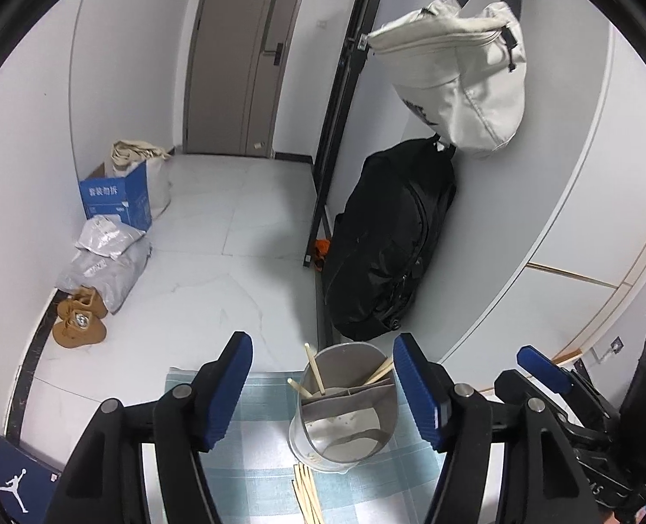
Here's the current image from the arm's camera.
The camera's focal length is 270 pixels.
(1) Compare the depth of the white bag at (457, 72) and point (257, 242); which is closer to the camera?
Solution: white bag at (457, 72)
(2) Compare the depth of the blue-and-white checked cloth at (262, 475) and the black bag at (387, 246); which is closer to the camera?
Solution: blue-and-white checked cloth
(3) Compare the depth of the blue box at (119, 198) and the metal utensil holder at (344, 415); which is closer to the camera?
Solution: metal utensil holder
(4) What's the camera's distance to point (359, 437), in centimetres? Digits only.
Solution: 24.5
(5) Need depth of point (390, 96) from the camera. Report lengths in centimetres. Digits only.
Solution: 76.1
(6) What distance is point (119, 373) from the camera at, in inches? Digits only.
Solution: 25.1
